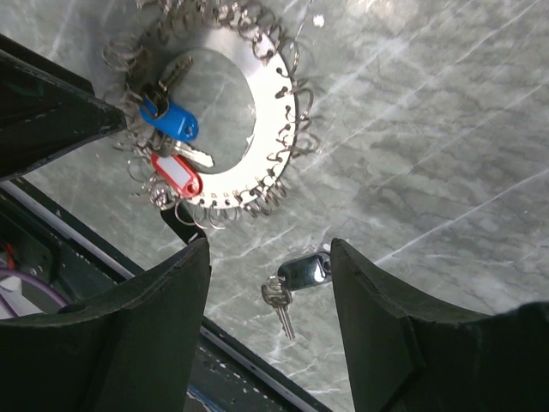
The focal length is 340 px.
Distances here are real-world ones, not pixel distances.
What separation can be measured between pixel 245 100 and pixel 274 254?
0.113 m

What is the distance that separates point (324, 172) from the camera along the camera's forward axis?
0.720ft

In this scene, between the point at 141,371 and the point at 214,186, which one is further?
the point at 214,186

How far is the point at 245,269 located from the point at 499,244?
0.578 ft

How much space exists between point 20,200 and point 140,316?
392mm

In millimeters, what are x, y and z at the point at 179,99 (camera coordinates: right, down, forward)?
(-73, -75, 243)

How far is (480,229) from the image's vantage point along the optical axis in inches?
7.66

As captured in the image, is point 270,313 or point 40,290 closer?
point 270,313

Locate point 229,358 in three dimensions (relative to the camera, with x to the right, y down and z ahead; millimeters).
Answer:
(-49, 148, 322)

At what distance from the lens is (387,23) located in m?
0.178

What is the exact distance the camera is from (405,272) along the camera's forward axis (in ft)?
0.726

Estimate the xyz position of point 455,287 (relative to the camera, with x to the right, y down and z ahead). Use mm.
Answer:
(111, 52, 211)

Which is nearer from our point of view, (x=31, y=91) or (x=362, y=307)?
(x=362, y=307)

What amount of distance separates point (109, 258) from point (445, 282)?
1.016 feet

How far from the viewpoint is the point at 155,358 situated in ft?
0.279

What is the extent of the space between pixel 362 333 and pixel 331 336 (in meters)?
0.185

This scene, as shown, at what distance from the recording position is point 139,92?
251 millimetres

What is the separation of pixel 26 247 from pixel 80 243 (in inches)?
2.76

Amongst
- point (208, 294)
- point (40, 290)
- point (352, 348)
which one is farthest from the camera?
point (40, 290)

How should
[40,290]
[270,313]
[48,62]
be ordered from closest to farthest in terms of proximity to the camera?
[48,62]
[270,313]
[40,290]

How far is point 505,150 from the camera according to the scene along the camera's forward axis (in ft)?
0.580

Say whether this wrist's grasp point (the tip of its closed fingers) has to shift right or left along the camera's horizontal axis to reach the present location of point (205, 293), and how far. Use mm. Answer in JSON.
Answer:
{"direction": "left", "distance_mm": 26}

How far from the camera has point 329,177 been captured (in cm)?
21.9

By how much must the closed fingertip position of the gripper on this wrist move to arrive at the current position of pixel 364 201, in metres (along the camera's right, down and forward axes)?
(0.059, -0.020, 0.066)

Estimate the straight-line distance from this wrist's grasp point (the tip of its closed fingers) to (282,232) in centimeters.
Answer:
9.8

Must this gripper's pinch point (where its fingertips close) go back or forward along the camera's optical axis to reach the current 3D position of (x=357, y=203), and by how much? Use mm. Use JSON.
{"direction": "forward", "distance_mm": 69}

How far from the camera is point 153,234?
30.0 cm
